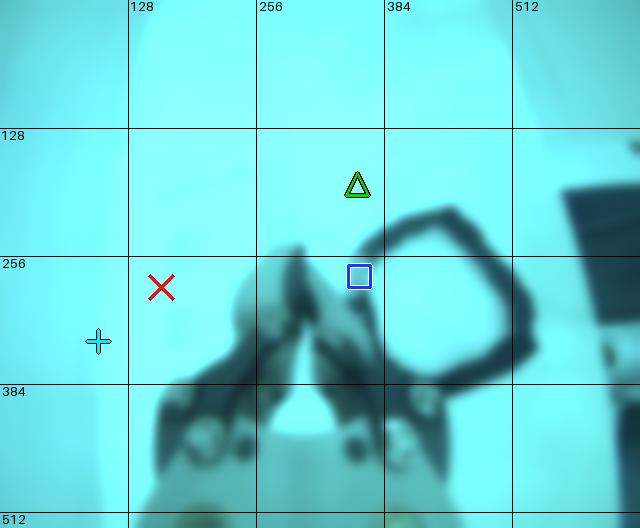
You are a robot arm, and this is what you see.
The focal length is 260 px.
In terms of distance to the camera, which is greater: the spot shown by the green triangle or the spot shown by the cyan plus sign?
The spot shown by the cyan plus sign
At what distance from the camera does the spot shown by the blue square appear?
About 10.9 inches
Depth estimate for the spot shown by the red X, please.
About 11.4 inches
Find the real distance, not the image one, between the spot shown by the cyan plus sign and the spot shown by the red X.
About 35.5 inches
